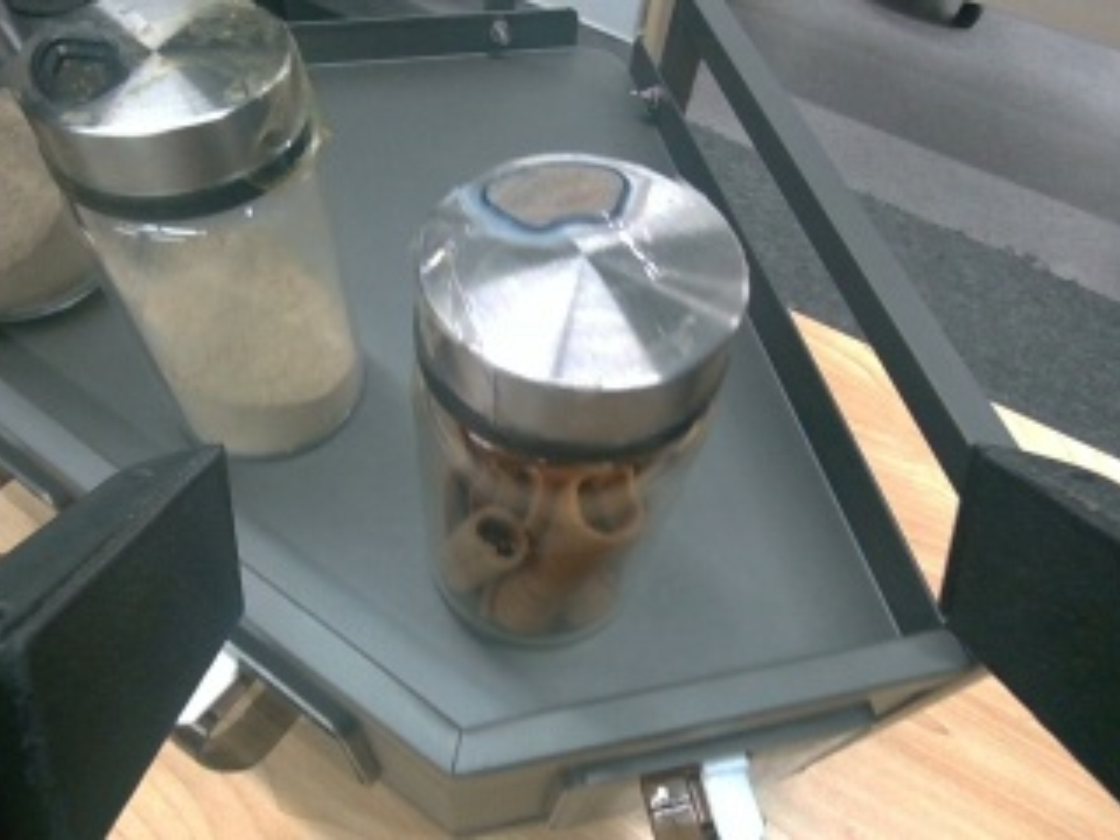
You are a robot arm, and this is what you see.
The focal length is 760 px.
How much jaw opening does the shiny metal lid seen at x=579, y=253 require?
50 mm

Estimate how far from the lens the shiny metal lid seen at x=579, y=253 is.
121 mm

